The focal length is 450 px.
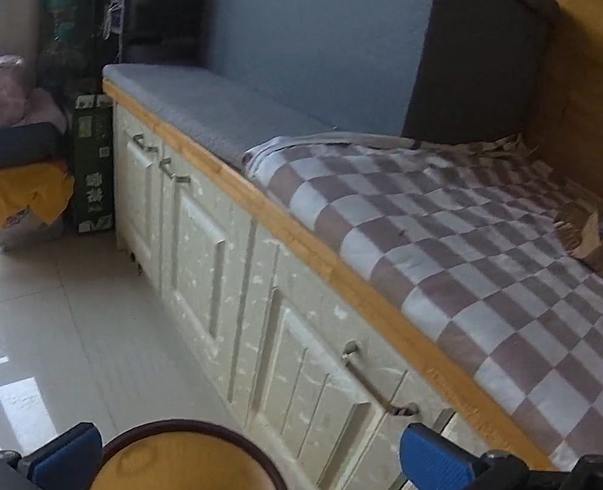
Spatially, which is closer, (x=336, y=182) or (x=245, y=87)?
(x=336, y=182)

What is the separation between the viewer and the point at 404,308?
1.152 ft

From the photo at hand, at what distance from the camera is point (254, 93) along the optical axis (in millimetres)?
865

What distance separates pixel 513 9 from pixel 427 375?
621 millimetres

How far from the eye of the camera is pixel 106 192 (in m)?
1.266

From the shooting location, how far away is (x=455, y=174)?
59.7cm

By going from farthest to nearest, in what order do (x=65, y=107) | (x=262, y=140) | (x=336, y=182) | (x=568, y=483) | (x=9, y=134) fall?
1. (x=65, y=107)
2. (x=9, y=134)
3. (x=262, y=140)
4. (x=336, y=182)
5. (x=568, y=483)

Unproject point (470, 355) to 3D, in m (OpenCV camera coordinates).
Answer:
(0.123, 0.075, 0.304)

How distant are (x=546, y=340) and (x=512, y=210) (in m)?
0.283

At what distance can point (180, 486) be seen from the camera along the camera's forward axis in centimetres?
56.2

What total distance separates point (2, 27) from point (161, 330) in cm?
120.5

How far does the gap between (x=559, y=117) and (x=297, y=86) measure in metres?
0.502

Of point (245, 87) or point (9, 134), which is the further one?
point (9, 134)

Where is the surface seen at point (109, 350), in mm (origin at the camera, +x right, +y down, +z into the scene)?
(-430, 230, 927)

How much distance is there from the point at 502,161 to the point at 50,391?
3.227 feet

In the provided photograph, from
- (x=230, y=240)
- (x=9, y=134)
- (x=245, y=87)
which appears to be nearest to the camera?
(x=230, y=240)

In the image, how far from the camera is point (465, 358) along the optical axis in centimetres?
30.8

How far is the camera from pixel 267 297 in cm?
60.1

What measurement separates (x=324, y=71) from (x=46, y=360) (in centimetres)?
82.2

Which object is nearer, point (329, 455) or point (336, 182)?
point (336, 182)

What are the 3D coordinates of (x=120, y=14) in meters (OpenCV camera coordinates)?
(-0.453, -0.636, 1.026)

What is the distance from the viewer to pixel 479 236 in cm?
45.0

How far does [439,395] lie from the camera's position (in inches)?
13.39
